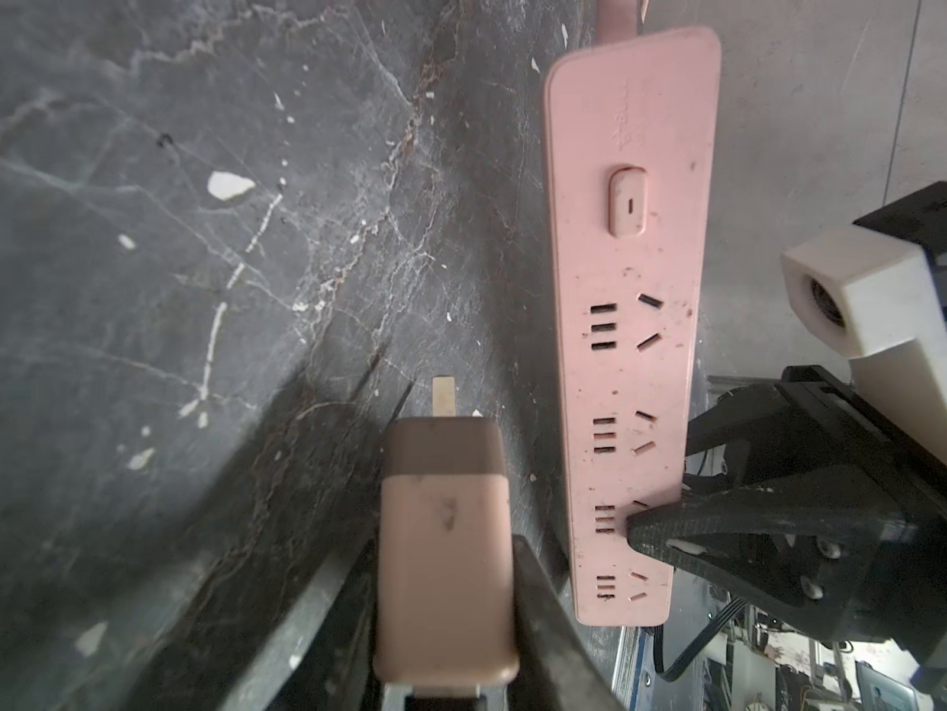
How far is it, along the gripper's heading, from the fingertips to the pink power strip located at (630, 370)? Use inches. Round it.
2
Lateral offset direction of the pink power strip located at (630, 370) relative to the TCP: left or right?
right
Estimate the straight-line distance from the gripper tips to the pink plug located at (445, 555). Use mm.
25
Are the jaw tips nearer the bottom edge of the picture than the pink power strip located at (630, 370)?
yes
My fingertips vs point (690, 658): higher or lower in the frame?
higher
